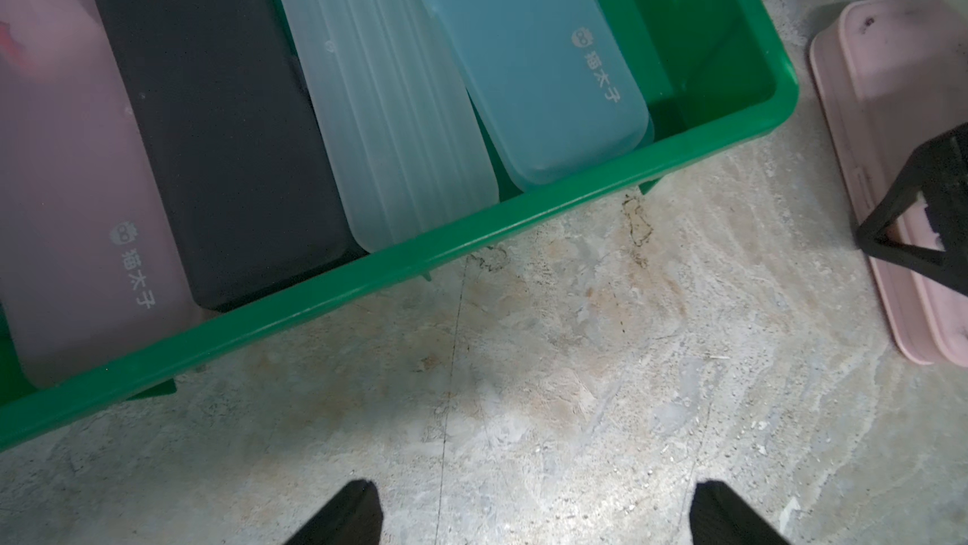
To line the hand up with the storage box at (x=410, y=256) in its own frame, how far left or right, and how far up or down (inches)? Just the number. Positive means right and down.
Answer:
-1.9, -1.2
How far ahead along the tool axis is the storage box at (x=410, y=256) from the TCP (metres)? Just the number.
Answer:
0.071
